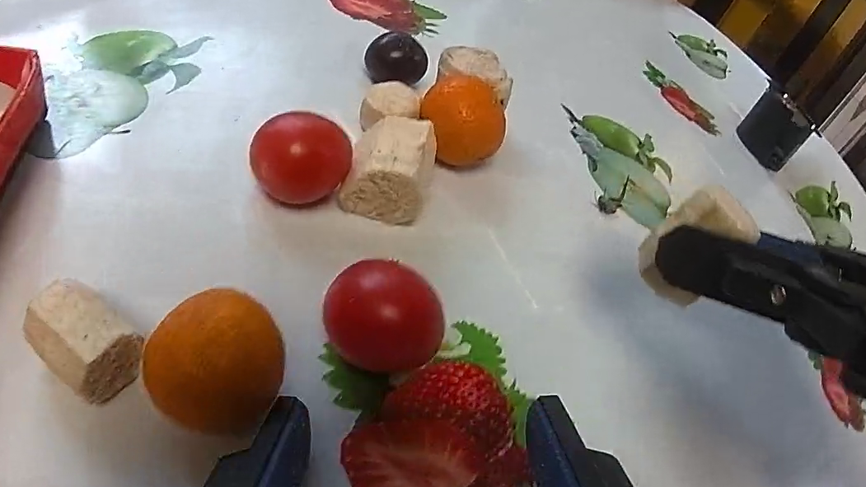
A lid slides in horizontally and hides the black cup only after hiding the red tomato at pixel (297, 151). From which side of the image does it enter: right or left? Answer in JSON.
Answer: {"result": "left"}
If a robot sorting these two by position mixed up its rule and ordered them left-to-right instead of right-to-left, which comes first, the red tomato at pixel (297, 151) or the black cup? Answer in JSON.
Answer: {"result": "the red tomato"}
